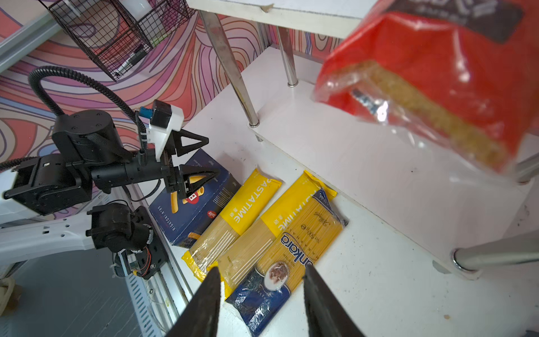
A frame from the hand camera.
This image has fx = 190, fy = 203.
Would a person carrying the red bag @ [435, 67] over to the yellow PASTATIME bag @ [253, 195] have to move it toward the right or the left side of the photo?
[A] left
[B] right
A
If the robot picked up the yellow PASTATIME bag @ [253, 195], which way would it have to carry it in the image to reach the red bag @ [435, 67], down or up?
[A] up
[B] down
A
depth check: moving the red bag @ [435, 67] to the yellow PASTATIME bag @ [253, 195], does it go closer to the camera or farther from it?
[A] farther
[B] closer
A
